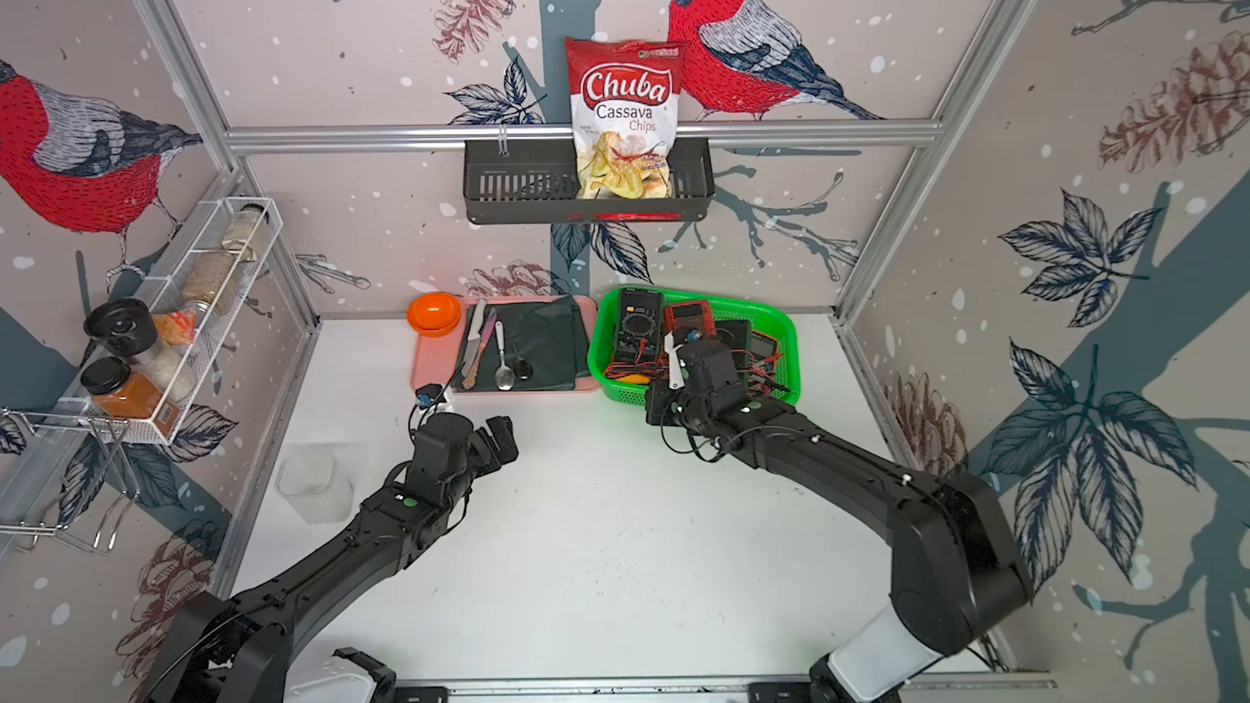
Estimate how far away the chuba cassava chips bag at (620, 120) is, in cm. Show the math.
True size ≈ 22.6 cm
Opposite edges: (615, 199), (624, 41)
Apparent size = √((624 - 615)² + (199 - 41)²) = 158 px
Focal length ≈ 560 px
Distance = focal length · true size / apparent size = 560 · 22.6 / 158 = 80.1 cm
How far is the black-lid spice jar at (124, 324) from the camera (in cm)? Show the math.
True size ≈ 7.6 cm
Opposite edges: (97, 304), (151, 344)
Apparent size = √((151 - 97)² + (344 - 304)²) = 67 px
Distance = focal length · true size / apparent size = 560 · 7.6 / 67 = 63.5 cm
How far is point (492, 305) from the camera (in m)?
1.232
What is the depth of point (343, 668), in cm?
62.6
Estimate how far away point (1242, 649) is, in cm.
56.5
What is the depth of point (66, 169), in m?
0.679
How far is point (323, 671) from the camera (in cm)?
59.4
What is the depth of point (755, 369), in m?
1.033
